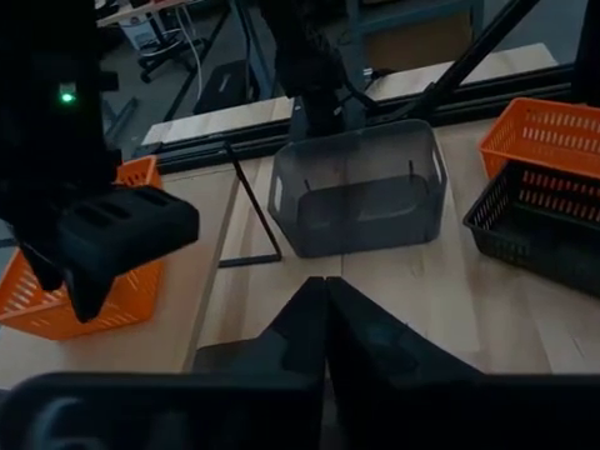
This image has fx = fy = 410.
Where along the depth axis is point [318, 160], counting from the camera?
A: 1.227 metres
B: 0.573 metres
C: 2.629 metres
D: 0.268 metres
B
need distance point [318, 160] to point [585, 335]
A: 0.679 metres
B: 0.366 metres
B
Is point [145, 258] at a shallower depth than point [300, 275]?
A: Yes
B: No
A
